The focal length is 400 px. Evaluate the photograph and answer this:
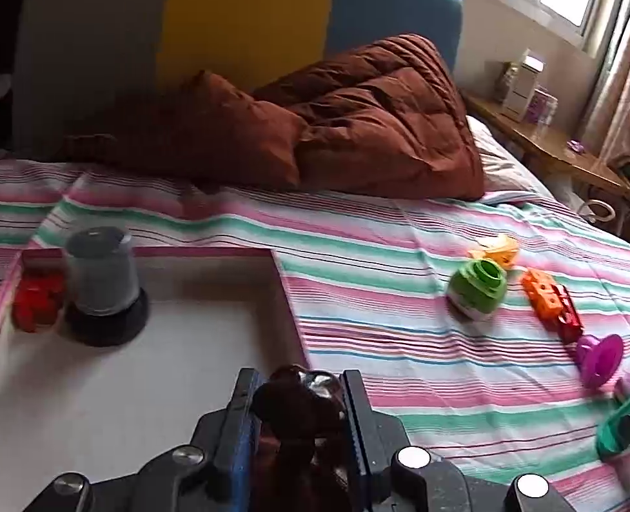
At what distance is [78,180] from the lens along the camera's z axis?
0.343 metres

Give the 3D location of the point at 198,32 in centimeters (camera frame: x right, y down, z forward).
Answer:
(-25.5, -50.9, 76.5)

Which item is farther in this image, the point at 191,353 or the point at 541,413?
the point at 541,413

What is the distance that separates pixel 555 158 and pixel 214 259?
98.8 cm

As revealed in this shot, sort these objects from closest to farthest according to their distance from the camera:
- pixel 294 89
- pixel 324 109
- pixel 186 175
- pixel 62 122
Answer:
pixel 186 175
pixel 324 109
pixel 294 89
pixel 62 122

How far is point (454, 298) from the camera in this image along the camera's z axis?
33.4 centimetres

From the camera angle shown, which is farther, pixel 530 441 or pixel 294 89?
pixel 294 89

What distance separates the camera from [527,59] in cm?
100.5

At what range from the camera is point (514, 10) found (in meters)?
1.162

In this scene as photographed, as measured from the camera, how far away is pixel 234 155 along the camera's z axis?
374 millimetres

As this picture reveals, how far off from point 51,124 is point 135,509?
1009 mm

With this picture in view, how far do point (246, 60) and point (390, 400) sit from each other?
0.820 metres

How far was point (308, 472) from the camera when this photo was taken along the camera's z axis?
9.1 cm

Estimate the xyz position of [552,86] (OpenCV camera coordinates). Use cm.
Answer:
(101.8, -73.4, 135.5)

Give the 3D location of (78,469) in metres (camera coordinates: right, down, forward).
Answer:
(-0.120, 0.108, 0.154)

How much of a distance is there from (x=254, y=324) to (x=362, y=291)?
105 millimetres

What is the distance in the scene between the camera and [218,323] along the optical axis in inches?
10.03

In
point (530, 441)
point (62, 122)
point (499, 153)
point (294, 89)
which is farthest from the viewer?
point (62, 122)

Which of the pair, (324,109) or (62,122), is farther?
(62,122)

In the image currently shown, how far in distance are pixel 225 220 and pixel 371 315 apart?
15.1 centimetres

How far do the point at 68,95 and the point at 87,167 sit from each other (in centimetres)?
58.5

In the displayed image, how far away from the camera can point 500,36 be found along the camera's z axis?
120.8 centimetres

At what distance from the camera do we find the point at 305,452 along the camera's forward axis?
0.305 feet
